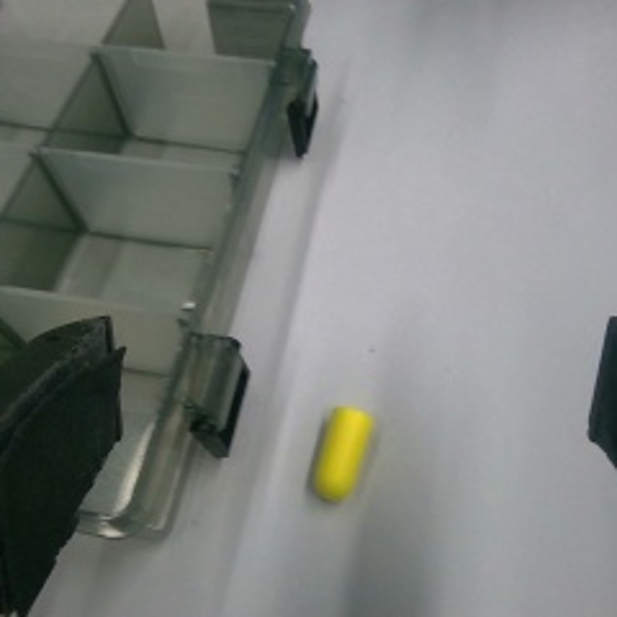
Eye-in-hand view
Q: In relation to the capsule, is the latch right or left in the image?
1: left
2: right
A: 1: left
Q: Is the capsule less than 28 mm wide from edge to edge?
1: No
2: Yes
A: 2: Yes
